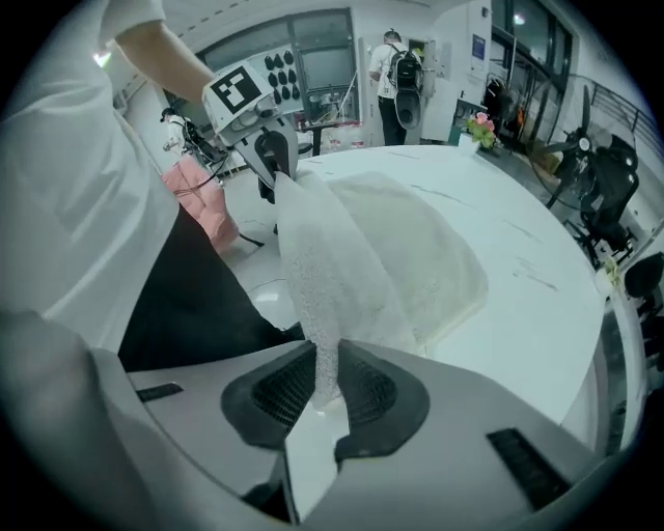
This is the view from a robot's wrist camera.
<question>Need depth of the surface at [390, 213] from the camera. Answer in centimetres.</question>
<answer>Around 22.8 cm</answer>
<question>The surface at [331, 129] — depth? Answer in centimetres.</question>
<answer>Around 195.3 cm</answer>
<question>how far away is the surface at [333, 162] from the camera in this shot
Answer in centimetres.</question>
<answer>Around 36.8 cm</answer>
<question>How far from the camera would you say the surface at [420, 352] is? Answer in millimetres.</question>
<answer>Around 121 mm</answer>
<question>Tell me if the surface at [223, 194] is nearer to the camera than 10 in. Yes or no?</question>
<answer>No</answer>
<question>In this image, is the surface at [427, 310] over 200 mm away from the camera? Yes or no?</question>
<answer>No</answer>
